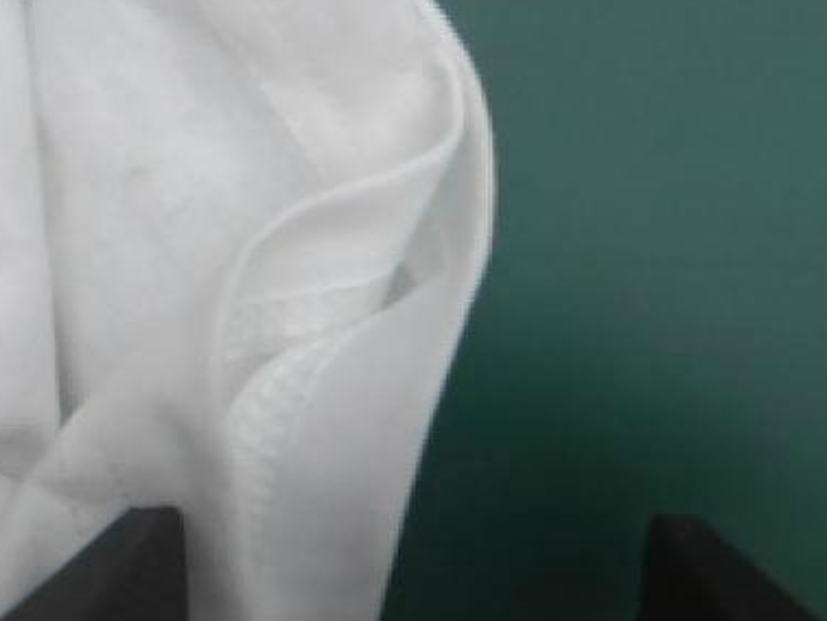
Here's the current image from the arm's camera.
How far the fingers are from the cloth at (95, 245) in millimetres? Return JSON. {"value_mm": 53}
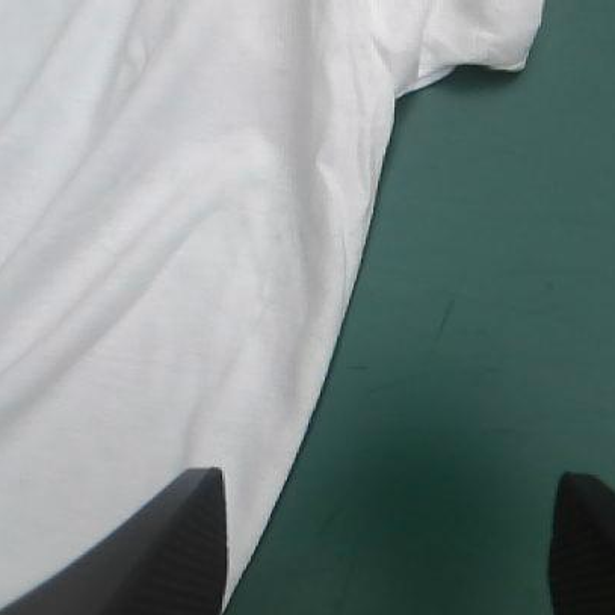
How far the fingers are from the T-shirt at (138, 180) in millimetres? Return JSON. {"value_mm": 186}
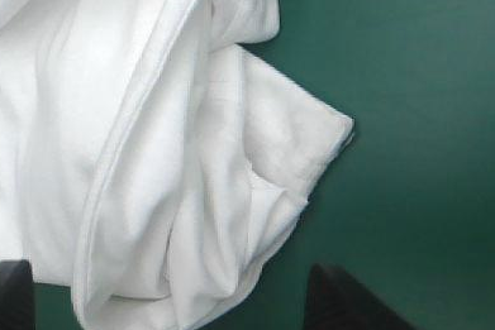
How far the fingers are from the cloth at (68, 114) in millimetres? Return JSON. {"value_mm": 109}
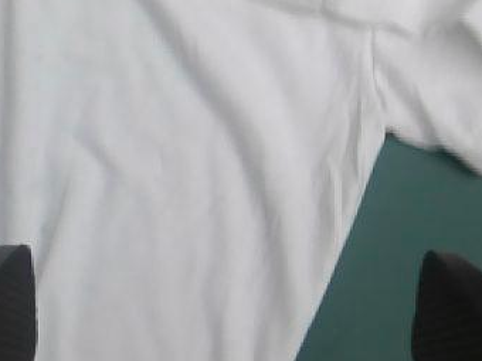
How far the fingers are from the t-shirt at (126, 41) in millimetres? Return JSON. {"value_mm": 265}
